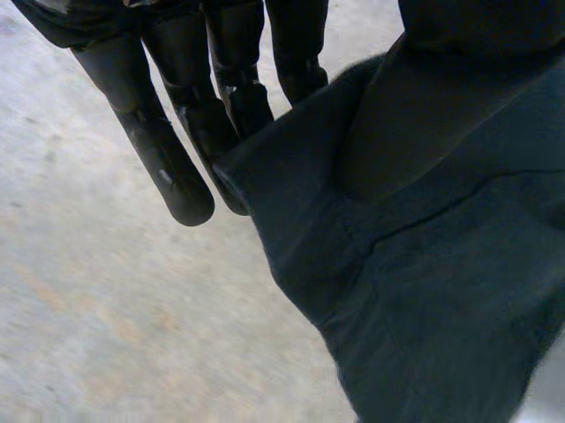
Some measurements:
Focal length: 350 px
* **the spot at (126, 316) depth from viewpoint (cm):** 60.3
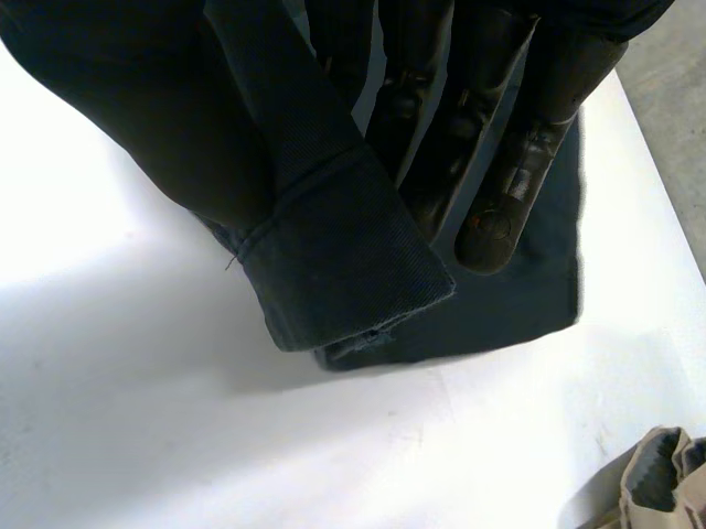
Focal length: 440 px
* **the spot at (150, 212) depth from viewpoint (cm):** 23.3
